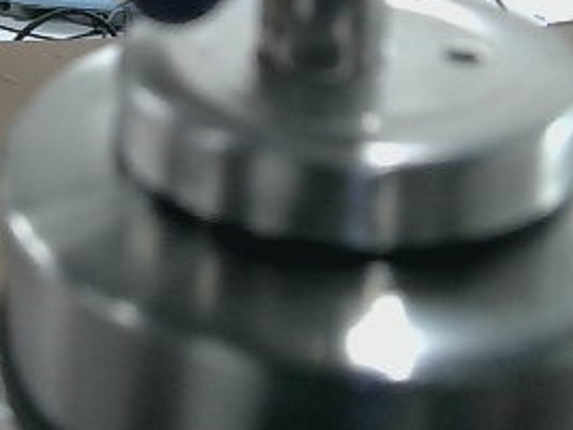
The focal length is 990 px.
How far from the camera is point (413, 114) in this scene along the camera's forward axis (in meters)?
0.151

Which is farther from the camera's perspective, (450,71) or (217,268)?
(450,71)

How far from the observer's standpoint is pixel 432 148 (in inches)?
5.64

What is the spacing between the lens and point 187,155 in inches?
5.70

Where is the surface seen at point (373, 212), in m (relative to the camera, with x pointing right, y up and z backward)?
(0.012, 0.000, -0.142)

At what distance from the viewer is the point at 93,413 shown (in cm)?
14.5

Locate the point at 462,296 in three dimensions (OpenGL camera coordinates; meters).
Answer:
(0.025, -0.011, -0.144)

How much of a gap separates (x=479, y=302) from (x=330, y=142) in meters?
0.031

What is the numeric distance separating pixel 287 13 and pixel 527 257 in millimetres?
51

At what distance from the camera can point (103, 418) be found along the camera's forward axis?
0.472ft

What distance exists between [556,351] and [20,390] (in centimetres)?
8.1

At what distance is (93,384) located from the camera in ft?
0.468

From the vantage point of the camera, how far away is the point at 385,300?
141 mm

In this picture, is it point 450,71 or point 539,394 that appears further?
point 450,71

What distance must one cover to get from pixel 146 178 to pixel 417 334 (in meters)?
0.046

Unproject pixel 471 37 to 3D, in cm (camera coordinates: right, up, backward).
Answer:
(3.3, 3.2, -17.7)

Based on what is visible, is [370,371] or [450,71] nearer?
[370,371]

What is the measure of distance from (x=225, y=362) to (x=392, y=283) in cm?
2.7

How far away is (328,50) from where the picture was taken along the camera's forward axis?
154mm

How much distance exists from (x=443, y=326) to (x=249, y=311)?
2.7 cm

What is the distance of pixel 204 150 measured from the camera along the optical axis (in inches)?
5.64
